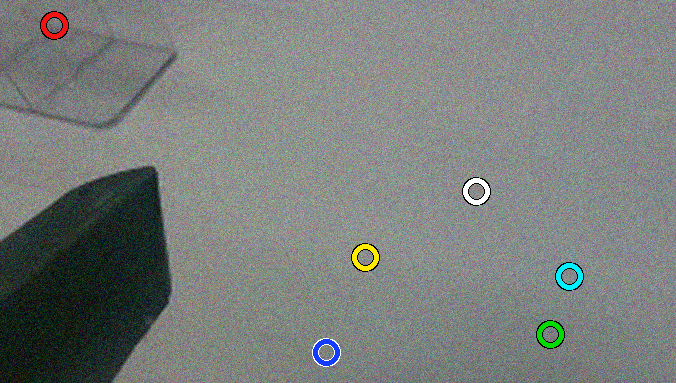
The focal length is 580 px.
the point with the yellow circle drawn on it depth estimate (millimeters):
204
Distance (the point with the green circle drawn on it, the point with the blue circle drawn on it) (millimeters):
70
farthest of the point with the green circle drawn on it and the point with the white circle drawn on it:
point with the white circle drawn on it
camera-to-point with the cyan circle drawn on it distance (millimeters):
188
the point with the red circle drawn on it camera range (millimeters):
230
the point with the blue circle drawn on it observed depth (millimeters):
185
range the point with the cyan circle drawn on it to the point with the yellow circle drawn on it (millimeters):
69
